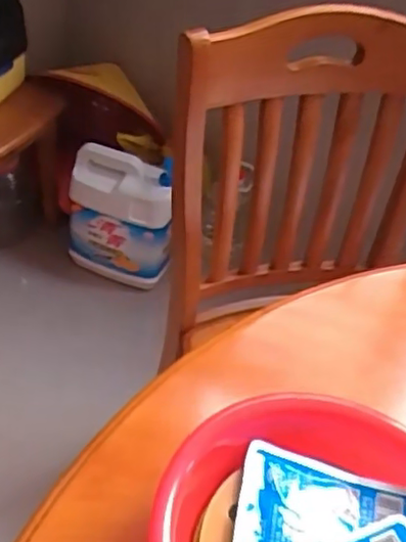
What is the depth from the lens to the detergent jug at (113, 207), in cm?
153.1
